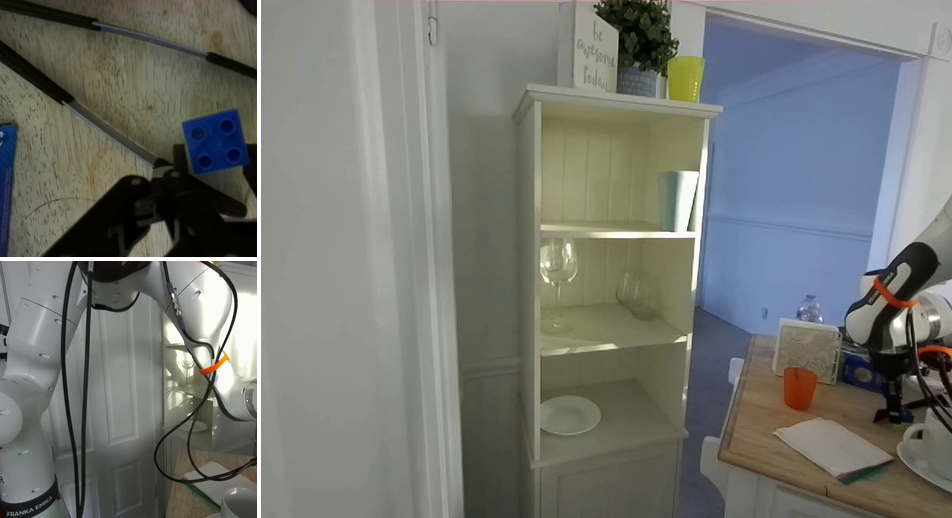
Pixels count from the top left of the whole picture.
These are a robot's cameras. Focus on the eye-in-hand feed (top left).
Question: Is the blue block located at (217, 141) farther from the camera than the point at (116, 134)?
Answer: No.

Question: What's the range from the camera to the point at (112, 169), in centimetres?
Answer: 20.3 cm.

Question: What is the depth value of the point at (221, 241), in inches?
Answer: 2.8 in.

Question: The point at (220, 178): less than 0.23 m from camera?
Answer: Yes.

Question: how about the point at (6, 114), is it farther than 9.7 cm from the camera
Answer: Yes.

